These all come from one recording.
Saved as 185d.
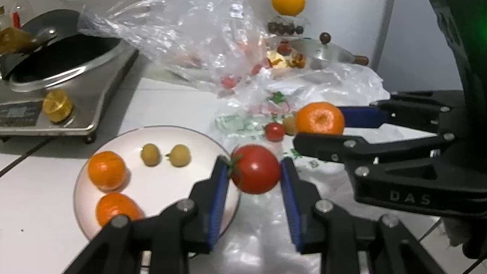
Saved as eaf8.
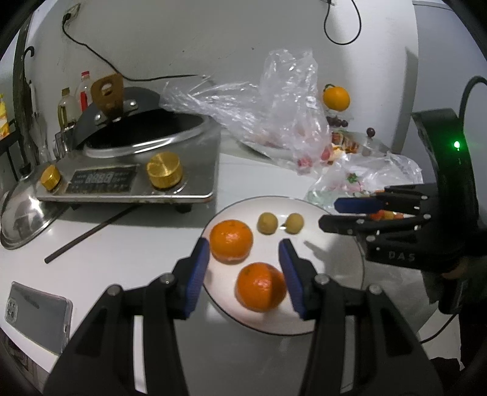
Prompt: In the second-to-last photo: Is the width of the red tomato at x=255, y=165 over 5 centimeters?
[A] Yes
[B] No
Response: [B] No

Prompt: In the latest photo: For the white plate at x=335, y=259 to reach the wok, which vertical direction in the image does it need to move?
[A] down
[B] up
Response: [B] up

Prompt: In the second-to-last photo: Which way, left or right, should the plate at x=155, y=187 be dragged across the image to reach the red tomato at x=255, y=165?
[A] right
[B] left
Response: [A] right

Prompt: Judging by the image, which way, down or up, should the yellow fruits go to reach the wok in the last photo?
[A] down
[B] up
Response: [B] up

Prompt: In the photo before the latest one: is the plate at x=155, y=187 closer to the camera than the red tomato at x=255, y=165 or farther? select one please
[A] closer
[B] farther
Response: [B] farther

